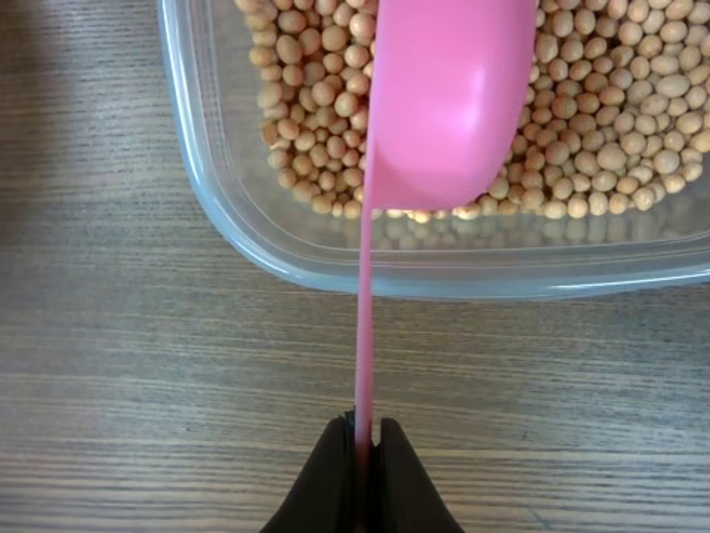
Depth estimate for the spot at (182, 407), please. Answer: around 22.9 centimeters
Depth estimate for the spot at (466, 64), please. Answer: around 9.8 centimeters
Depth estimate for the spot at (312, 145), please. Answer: around 15.4 centimeters
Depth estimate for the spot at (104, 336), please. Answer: around 22.3 centimeters
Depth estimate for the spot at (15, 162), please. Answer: around 20.4 centimeters
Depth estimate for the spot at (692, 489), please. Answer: around 21.1 centimeters
